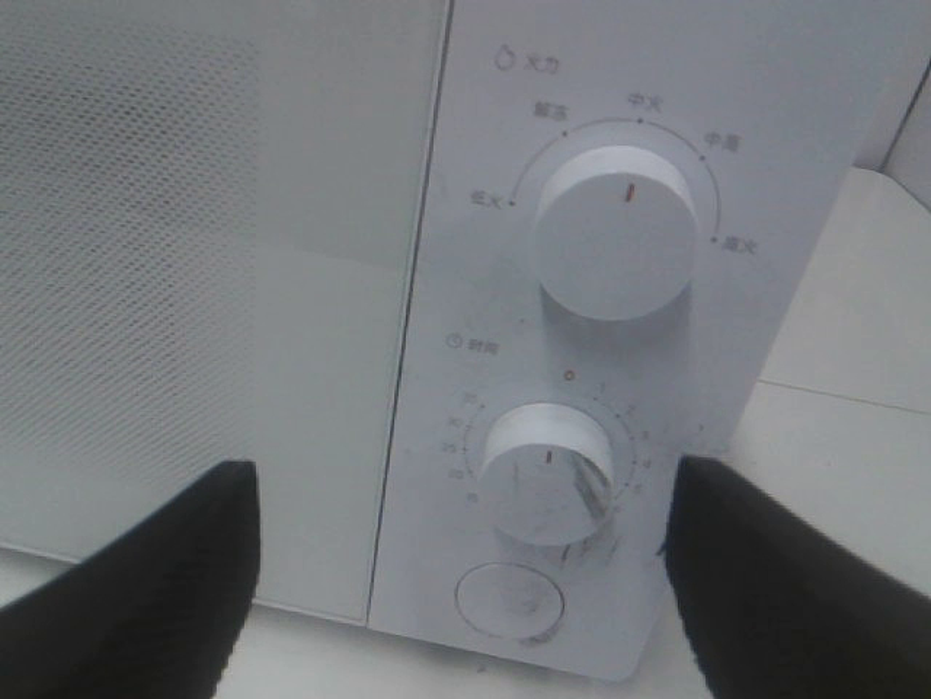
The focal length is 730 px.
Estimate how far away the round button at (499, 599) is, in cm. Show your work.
Physical span: about 3.5 cm
Opposite edges: (457, 592), (562, 610)
Apparent span = sqrt((562 - 457)^2 + (610 - 592)^2) = 107 px
Depth = focal length * physical span / apparent span = 730 * 3.5 / 107 = 23.9 cm
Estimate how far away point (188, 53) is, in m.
0.17
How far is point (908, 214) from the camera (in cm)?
85.7
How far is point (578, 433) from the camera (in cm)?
19.4
